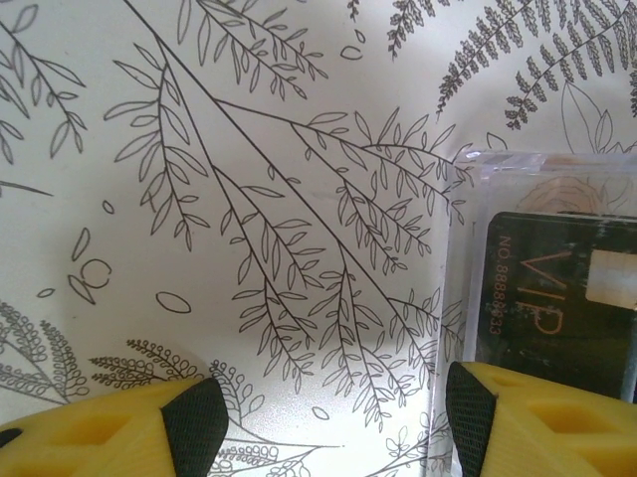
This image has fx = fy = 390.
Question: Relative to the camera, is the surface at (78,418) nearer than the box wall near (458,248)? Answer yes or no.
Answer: Yes

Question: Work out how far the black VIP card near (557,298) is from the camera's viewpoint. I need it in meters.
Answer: 0.087 m

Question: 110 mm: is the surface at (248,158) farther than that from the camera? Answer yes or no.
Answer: No

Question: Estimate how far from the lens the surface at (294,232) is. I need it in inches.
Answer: 3.6 in

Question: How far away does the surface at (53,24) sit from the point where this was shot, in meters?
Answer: 0.071 m

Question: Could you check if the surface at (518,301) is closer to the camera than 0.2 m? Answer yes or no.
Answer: Yes

